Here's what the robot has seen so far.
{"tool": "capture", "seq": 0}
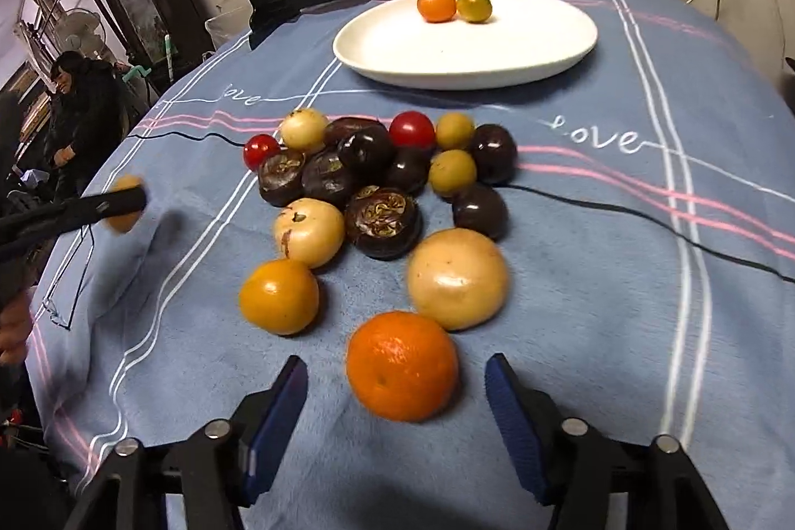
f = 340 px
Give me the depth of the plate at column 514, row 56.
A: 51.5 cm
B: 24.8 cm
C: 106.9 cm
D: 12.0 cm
B
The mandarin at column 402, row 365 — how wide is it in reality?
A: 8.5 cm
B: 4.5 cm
B
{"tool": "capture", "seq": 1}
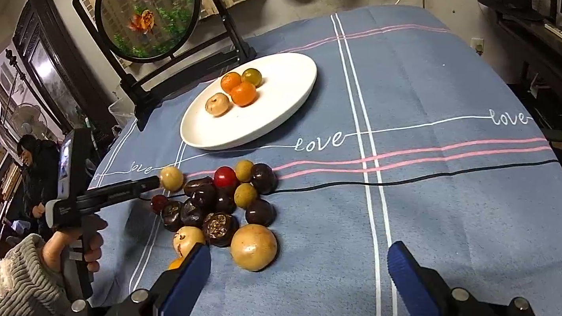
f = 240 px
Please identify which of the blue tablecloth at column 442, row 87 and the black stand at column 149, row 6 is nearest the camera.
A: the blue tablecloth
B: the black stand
A
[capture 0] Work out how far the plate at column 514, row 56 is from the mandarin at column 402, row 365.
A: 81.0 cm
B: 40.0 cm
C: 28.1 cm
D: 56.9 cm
C
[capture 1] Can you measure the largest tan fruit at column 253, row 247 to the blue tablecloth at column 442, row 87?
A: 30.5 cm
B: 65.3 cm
A
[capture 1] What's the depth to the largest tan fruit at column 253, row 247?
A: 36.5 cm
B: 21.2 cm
B
